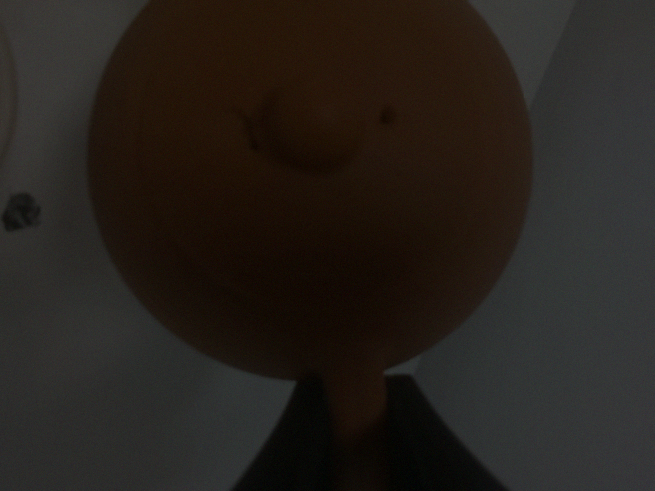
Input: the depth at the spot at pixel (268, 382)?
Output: Maybe 10.1in.
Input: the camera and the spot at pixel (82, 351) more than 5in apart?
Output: yes
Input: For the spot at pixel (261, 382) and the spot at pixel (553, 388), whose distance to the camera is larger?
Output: Looks like the spot at pixel (553, 388).
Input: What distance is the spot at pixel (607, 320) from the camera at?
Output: Around 14.4in.
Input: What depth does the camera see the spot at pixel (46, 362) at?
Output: Looks like 6.8in.
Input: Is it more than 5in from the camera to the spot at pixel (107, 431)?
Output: yes
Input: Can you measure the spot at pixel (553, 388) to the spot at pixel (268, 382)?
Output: Looks like 7.7in.
